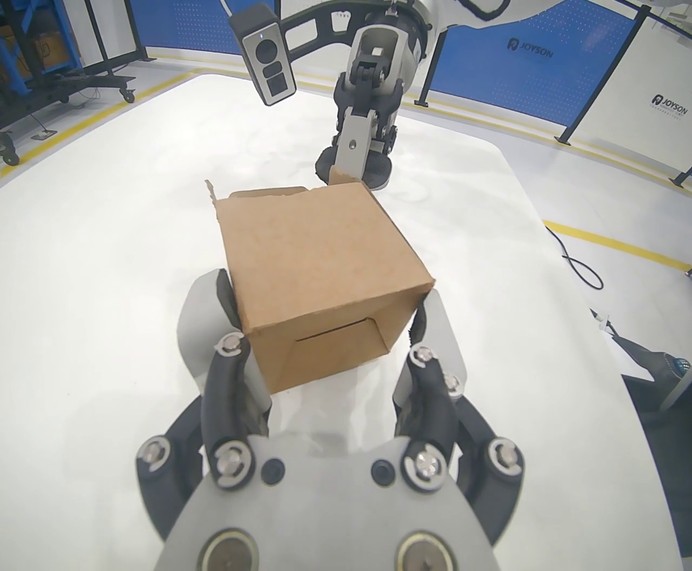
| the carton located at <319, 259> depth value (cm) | 11 |
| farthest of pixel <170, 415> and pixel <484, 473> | pixel <170, 415> |
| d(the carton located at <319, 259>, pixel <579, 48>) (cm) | 346 |
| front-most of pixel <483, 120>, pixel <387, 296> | pixel <387, 296> |
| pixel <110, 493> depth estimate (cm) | 11 |
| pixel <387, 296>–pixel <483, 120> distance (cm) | 324 |
